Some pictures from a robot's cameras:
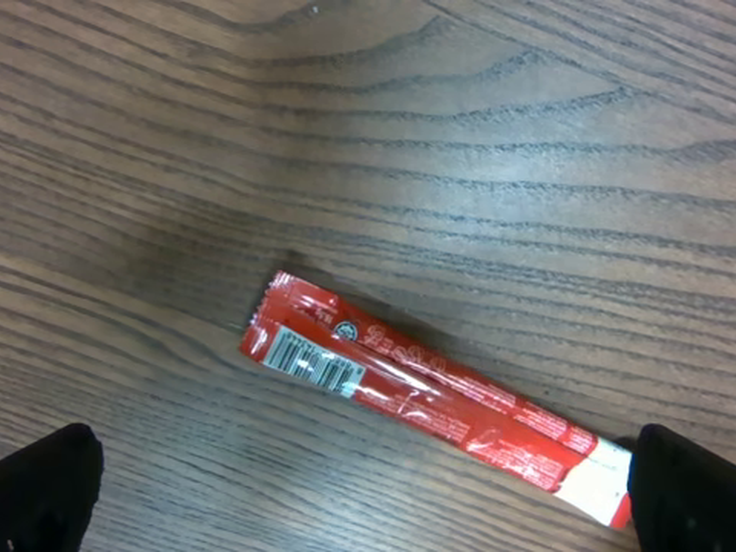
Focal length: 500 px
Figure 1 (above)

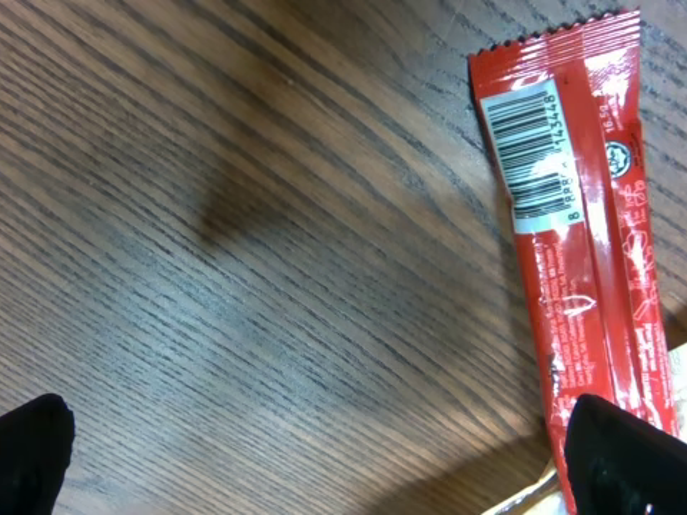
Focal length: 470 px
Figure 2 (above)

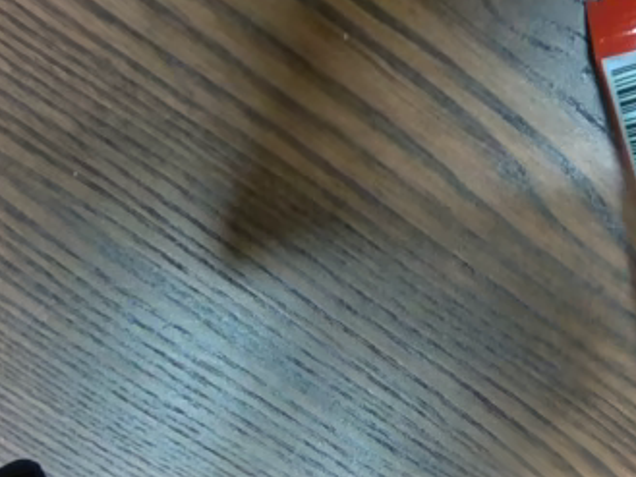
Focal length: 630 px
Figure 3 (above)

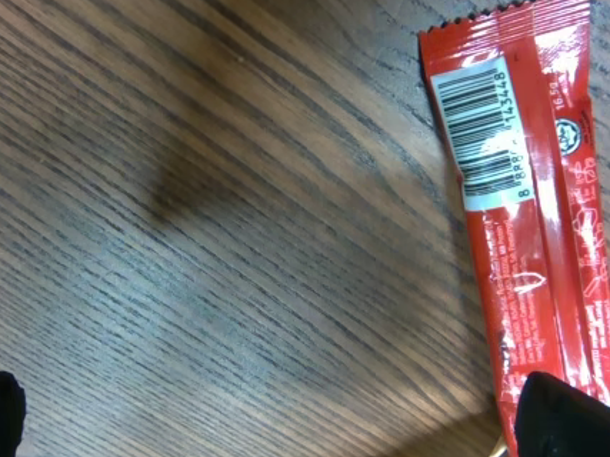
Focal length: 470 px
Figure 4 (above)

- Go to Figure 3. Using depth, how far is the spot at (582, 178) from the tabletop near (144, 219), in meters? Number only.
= 0.086
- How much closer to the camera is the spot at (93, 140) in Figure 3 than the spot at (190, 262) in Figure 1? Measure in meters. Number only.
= 0.044
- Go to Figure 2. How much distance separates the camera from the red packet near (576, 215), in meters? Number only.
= 0.110
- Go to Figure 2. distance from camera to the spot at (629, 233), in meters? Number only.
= 0.112
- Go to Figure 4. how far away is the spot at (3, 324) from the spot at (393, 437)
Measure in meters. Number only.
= 0.129
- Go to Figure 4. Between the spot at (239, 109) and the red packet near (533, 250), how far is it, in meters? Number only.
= 0.081
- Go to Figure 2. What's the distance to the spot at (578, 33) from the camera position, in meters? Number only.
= 0.102
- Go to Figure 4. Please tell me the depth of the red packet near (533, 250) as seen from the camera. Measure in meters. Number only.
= 0.119
